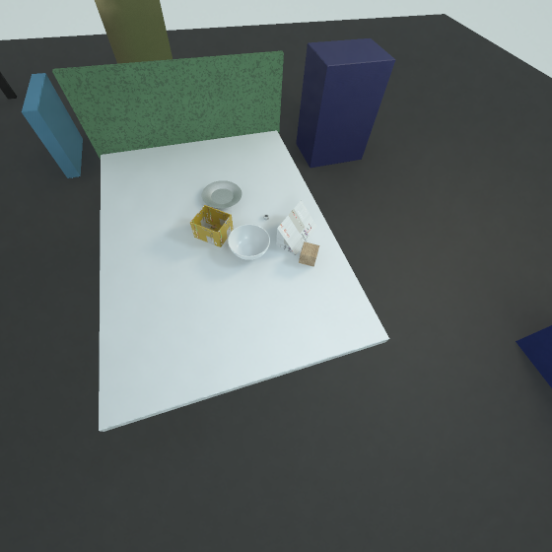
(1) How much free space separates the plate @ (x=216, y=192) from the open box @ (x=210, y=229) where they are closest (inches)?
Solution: 2 inches
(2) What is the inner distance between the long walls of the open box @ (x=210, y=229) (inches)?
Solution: 3 inches
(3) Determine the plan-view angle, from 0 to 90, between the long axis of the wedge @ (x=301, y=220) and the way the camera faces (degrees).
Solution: 28 deg
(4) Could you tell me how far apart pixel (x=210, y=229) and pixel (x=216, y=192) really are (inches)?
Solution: 7 inches
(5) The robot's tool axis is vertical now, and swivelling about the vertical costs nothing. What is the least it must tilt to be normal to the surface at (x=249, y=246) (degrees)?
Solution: 2 deg
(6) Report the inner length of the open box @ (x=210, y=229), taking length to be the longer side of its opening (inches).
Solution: 4 inches
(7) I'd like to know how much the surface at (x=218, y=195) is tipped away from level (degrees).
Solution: 1 deg
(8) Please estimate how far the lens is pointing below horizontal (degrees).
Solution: 58 deg
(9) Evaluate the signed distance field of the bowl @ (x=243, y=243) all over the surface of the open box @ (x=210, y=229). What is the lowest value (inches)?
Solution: 1 inch
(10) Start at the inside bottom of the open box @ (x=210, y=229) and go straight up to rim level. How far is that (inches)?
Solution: 3 inches
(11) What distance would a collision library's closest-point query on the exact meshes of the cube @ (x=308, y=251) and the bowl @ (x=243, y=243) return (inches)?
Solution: 4 inches
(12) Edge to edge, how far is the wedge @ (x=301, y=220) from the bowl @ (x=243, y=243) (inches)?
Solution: 1 inch
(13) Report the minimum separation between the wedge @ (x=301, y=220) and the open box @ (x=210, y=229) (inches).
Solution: 6 inches
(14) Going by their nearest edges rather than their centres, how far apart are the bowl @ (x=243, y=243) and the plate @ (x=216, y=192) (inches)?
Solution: 5 inches
